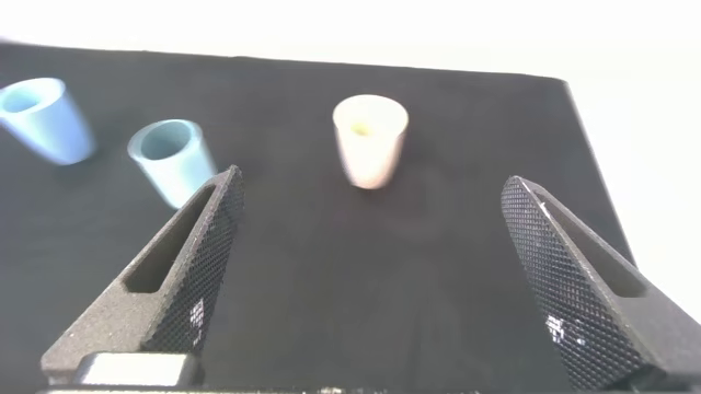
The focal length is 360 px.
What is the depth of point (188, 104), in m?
0.608
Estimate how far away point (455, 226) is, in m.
0.436
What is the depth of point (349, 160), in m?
0.441
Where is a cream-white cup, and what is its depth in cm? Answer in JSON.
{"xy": [368, 139], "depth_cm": 39.4}
